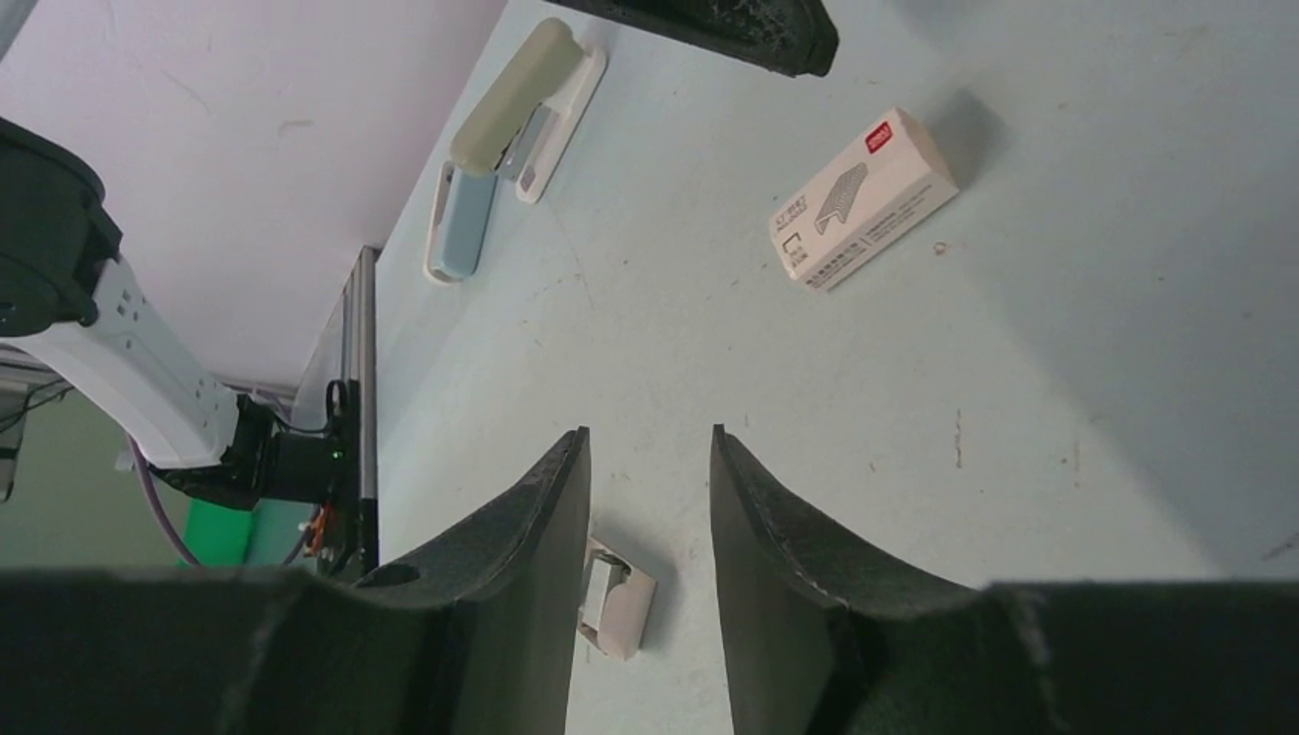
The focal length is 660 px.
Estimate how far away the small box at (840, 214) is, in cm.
19.1
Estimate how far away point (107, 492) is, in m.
0.94
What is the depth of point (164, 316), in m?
0.81
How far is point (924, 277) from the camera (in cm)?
19.6
